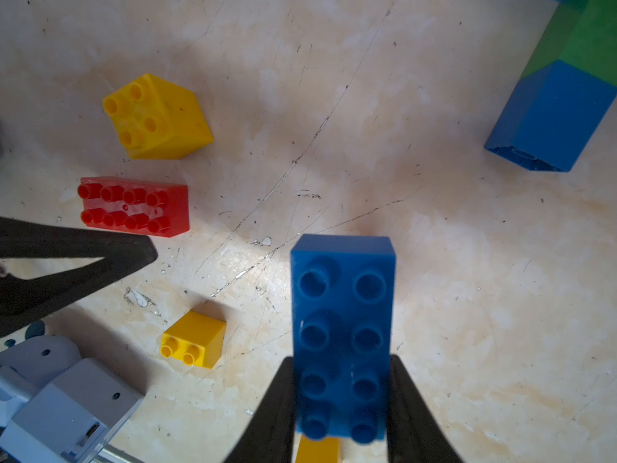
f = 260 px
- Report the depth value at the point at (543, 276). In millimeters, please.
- The depth is 155 millimeters.
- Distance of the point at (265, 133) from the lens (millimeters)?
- About 174 millimeters from the camera.
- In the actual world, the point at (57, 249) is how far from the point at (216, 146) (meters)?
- About 0.100 meters.
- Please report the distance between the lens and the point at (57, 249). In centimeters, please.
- It's about 11.2 centimeters away.
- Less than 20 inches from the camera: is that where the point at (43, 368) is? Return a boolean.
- true
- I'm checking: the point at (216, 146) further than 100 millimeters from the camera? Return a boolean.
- true
